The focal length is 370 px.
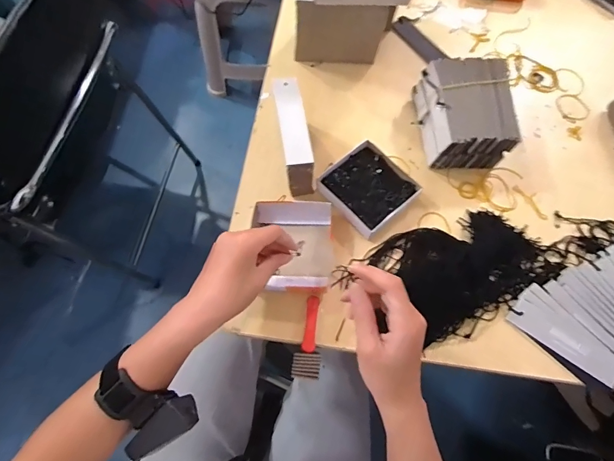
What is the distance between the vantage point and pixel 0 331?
3.833ft

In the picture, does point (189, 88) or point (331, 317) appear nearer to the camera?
point (331, 317)

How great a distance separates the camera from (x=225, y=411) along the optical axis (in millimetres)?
569

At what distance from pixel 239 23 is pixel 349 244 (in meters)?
1.48

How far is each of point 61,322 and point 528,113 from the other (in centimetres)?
140.4

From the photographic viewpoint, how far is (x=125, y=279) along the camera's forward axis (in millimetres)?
1231

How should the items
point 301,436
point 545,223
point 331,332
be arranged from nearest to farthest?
point 331,332
point 545,223
point 301,436

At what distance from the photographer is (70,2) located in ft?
2.03

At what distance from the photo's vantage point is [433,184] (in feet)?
1.70

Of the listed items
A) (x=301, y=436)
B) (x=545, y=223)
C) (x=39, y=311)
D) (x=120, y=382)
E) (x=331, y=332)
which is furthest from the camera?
(x=39, y=311)

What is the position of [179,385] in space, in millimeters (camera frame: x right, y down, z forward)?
(-189, 228, 550)

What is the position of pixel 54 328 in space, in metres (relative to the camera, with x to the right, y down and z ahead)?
(-0.829, 0.321, 1.217)

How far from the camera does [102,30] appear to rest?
30.63 inches

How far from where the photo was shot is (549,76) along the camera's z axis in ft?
1.91

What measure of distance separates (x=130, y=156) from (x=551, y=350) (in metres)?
1.36

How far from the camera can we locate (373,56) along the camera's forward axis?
1.877ft

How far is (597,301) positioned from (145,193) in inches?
49.17

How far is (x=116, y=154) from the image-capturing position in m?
1.39

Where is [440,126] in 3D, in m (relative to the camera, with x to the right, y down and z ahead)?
(0.173, -0.134, 0.483)

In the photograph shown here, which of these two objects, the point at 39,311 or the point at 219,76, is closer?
the point at 39,311

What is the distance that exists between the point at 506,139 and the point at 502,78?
90 millimetres

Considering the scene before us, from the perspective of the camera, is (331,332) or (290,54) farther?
(290,54)

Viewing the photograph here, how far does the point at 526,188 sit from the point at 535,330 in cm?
19.6
